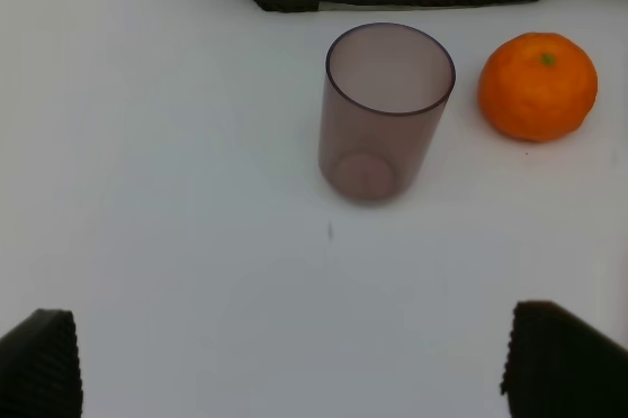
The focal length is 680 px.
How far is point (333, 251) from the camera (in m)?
0.413
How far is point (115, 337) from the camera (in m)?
0.383
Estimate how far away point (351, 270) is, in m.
0.406
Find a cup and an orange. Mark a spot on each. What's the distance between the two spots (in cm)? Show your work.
Cup: pixel (388, 73), depth ≈ 39.5 cm
Orange: pixel (539, 81), depth ≈ 43.3 cm
Offset in the image plane ≈ 10.1 cm
Depth offset = 43.3 − 39.5 = 3.8 cm
Straight-line distance = √(offset in the image plane² + depth offset²) = √(10.1² + 3.8²) = 10.8 cm
